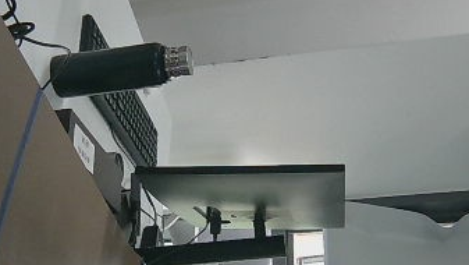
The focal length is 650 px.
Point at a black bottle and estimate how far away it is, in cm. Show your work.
Position in the image: (146, 64)
Opposite edges: (52, 78), (191, 59)
Apparent size = sqrt((191 - 52)**2 + (78 - 59)**2) = 140 px
Actual size ~ 22.7 cm
Depth = focal length * actual size / apparent size = 650 * 22.7 / 140 = 105.4 cm
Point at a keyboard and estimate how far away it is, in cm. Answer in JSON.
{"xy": [123, 109], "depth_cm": 132.8}
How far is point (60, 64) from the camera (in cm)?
104.0
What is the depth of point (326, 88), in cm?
244.0
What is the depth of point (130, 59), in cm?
101.5
